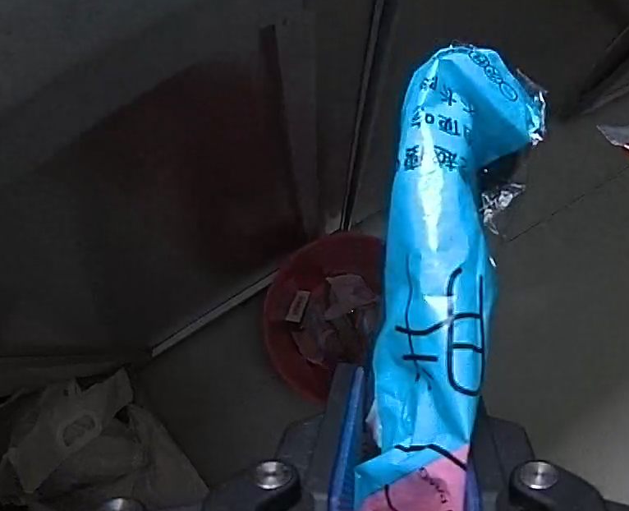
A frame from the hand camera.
| the blue-and-pink plastic wrapper at (443,262) range from camera | 8 cm |
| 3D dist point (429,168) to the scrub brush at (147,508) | no scrub brush in view |
| red bin pixel | (311,319) |
| crumpled pale bag (x, y) | (65,435) |
